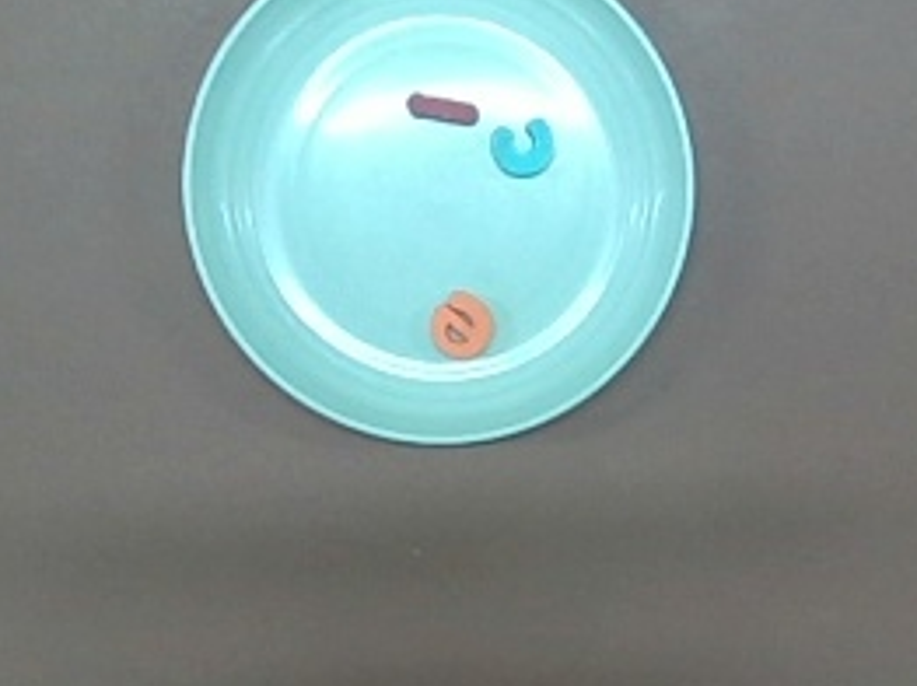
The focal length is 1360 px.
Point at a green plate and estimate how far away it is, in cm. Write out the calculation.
Pixel: (344, 201)
Opposite edges: (187, 185), (691, 185)
Size in the image = 691 - 187 = 504 px
Physical size ≈ 19.5 cm
Distance = focal length · physical size / size in the image = 1360 · 19.5 / 504 = 52.6 cm
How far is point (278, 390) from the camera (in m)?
0.558
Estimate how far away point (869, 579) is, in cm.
58.0
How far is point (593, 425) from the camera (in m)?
0.565
